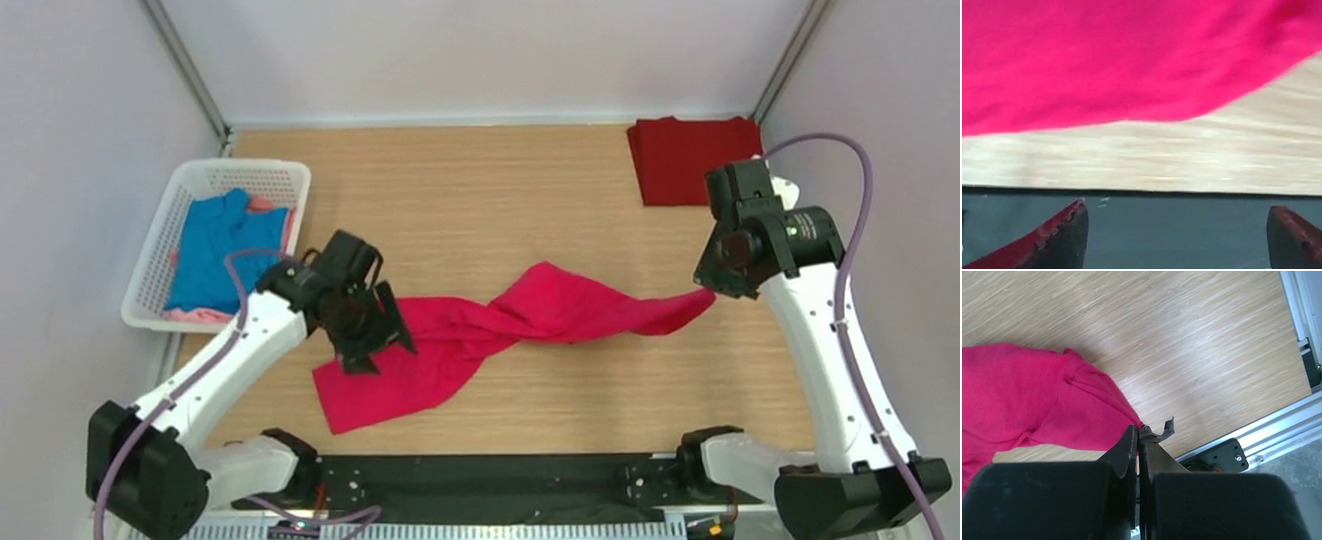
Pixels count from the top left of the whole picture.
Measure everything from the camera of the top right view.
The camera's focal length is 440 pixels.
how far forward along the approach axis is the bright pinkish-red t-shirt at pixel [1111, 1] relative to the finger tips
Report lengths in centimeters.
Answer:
The bright pinkish-red t-shirt at pixel [1111, 1] is 9.4 centimeters ahead.
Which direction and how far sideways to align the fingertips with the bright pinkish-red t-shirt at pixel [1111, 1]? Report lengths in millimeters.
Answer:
Close to 30 millimeters to the left.
